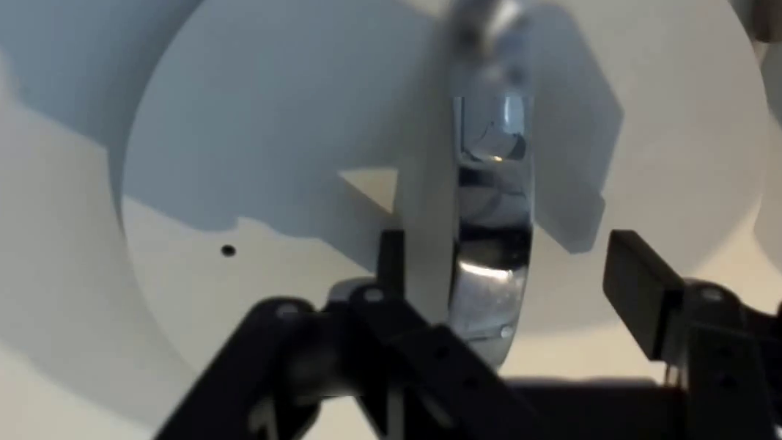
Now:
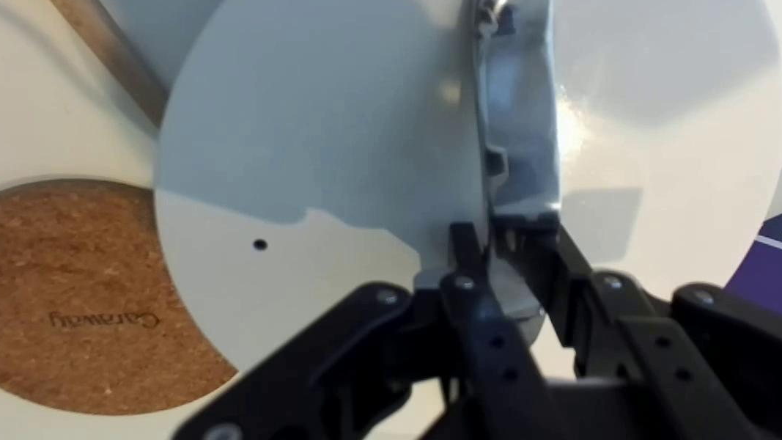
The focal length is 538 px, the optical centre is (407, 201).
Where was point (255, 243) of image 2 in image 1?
moved
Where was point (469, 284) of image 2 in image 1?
on the gripper
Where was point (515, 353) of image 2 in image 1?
on the gripper
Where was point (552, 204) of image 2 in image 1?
moved
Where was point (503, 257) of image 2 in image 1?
moved
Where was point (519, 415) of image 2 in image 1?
on the gripper
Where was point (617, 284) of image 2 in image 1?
on the gripper
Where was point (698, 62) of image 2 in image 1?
out of view
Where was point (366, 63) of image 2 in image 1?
out of view
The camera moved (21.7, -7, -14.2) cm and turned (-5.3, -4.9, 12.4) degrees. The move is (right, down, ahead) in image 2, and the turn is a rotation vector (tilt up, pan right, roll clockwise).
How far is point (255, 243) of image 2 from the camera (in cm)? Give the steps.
Match in image 1: it moved, so can't triangulate
Depth by eye: about 16.9 cm
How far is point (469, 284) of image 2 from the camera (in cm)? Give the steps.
Match in image 1: it moves with the camera, so can't triangulate
Depth by eye: about 12.6 cm
